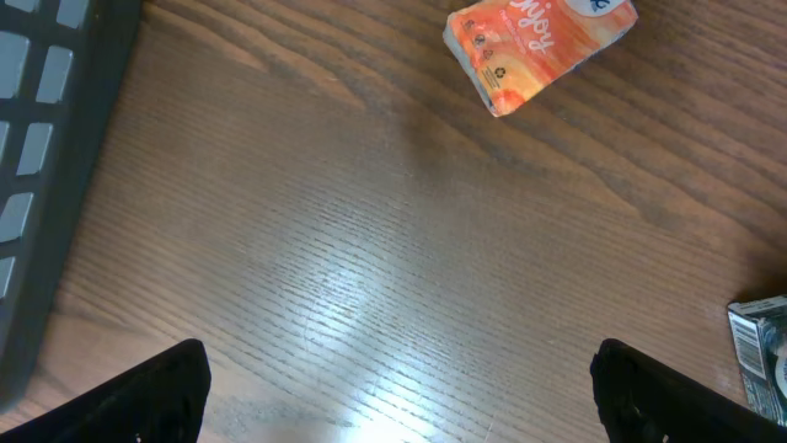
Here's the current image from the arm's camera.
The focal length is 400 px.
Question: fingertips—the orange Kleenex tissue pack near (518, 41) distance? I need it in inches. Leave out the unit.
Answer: 6.0

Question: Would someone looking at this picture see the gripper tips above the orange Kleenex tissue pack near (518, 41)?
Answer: no

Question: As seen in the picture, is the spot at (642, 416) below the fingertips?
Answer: yes

